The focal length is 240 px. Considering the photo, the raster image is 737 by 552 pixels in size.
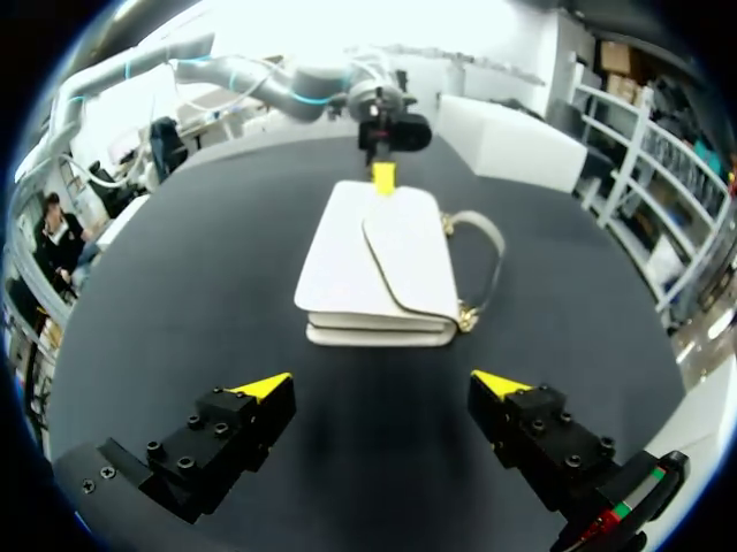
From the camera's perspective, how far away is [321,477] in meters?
0.144

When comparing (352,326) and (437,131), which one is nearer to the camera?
(352,326)

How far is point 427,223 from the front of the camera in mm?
251

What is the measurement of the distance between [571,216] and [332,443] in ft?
1.933

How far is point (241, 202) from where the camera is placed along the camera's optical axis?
0.388 meters

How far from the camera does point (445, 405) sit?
7.34 inches

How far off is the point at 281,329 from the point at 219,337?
75 mm

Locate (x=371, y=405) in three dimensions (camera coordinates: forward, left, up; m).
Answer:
(0.187, 0.008, -0.099)

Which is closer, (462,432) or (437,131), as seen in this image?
(462,432)

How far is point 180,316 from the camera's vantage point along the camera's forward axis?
0.752 feet

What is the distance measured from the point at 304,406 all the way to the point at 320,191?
0.350 m

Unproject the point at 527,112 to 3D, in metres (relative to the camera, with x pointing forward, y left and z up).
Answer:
(1.157, -1.035, 1.230)

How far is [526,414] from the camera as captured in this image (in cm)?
6.4

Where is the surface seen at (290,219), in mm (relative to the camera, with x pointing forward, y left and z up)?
(347, 138, 103)

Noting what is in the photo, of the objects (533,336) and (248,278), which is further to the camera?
(248,278)

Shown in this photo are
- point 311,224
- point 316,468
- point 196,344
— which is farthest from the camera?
point 311,224

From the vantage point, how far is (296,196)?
0.393 metres

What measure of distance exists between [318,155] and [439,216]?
1.355ft

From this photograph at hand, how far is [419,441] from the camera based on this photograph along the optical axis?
0.167m

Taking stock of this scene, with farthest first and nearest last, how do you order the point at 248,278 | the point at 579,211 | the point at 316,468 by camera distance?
the point at 579,211 > the point at 248,278 > the point at 316,468

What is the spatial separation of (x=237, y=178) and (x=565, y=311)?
67.7 cm

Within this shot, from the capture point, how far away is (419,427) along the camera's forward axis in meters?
0.175

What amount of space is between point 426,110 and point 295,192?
275.0 centimetres
